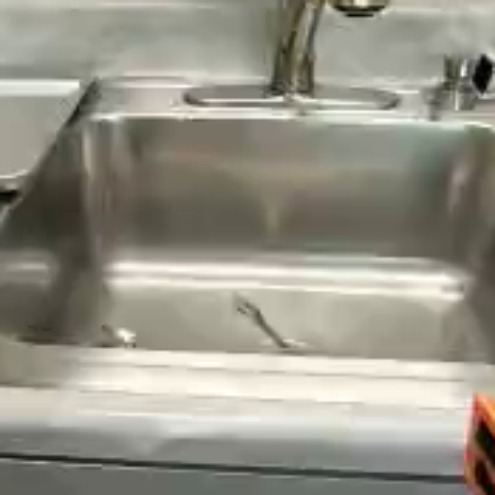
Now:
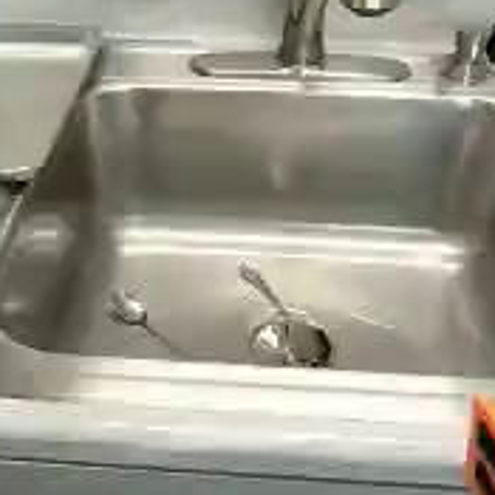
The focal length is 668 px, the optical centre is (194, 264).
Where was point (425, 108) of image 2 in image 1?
[418, 134]
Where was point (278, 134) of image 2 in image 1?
[271, 165]
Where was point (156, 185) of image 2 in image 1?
[149, 219]
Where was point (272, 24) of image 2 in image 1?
[263, 58]
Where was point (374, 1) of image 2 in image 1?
[363, 0]
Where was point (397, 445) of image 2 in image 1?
[400, 429]
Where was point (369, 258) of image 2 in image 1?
[367, 289]
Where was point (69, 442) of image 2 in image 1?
[49, 432]
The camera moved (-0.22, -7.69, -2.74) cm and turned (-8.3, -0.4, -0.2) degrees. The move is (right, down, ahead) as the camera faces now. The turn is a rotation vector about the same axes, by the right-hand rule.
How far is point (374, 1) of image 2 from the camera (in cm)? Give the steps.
In image 1: (363, 0)
Lens distortion: small
Without the rotation = (363, 0) rotated by (8.3, 0.4, 0.2) degrees = (382, -120)
Parallax in y = -120 - 1 = -121 px
Pixels from centre = -120 - 264 = -384 px
Depth = (focal length × move down - pixels from centre × move ahead) / parallax = (668 × (-7.69) - (-384) × (-2.74)) / (-121) = (-5136.92 - 1052.16) / (-121) = -6189.08 / (-121) = 51.1 cm
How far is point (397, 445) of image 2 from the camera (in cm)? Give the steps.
In image 1: (400, 429)
Lens distortion: small
Without the rotation = (400, 429) rotated by (8.3, 0.4, 0.2) degrees = (400, 330)
Parallax in y = 330 - 445 = -115 px
Pixels from centre = 330 - 264 = 66 px
Depth = (focal length × move down - pixels from centre × move ahead) / parallax = (668 × (-7.69) - 66 × (-2.74)) / (-115) = (-5136.92 - (-180.84)) / (-115) = -4956.08 / (-115) = 43.1 cm
